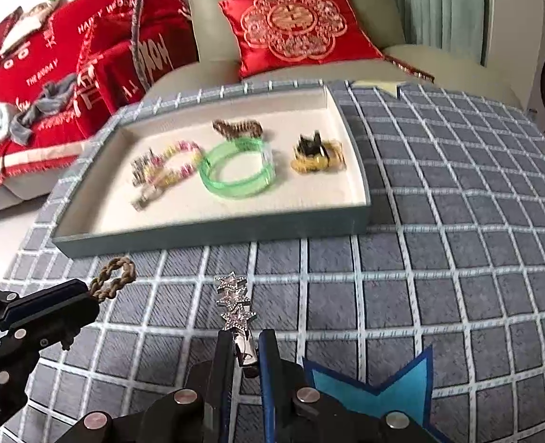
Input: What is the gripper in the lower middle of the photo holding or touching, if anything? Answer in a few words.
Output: A silver clip with star shapes
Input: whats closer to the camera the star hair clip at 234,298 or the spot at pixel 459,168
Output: The star hair clip at 234,298
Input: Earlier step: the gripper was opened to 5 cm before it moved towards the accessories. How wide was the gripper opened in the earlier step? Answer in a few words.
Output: 5 cm
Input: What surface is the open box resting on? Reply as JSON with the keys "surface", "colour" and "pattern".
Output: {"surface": "cloth", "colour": "grey", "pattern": "white checked lines"}
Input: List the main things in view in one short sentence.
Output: There is a shallow open box with bracelets and hair accessories in it, a shiny silver piece, black gripper parts, a checked cloth, a red cushion and other red fabric.
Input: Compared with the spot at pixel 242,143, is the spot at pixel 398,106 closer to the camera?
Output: No
